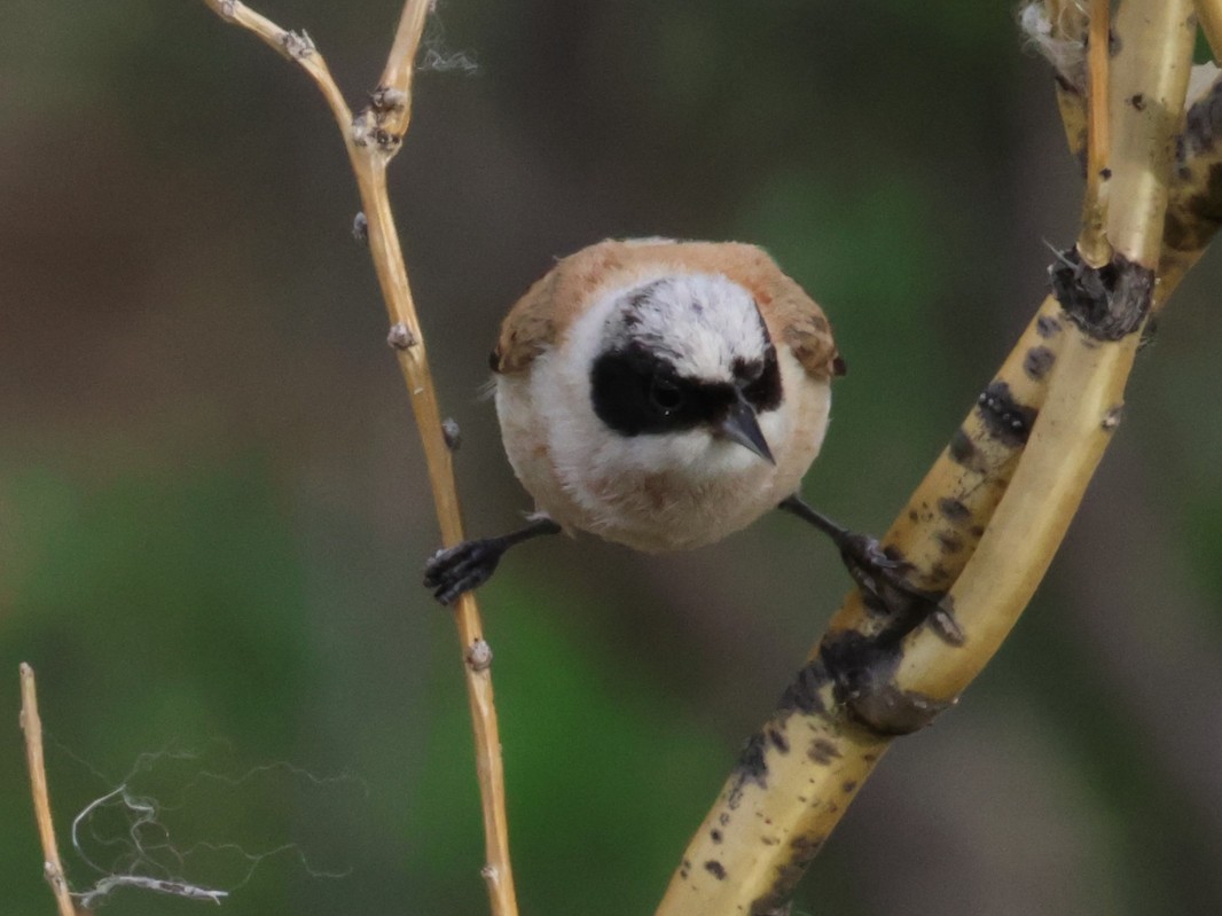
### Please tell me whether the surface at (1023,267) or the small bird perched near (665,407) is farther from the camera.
The surface at (1023,267).

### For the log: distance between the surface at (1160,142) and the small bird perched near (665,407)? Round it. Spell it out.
Nine centimetres.

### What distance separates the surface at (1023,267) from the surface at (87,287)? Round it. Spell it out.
Seventeen centimetres.

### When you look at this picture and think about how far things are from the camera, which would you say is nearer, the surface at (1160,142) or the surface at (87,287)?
The surface at (1160,142).

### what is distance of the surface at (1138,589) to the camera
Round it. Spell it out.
Forty-four centimetres.

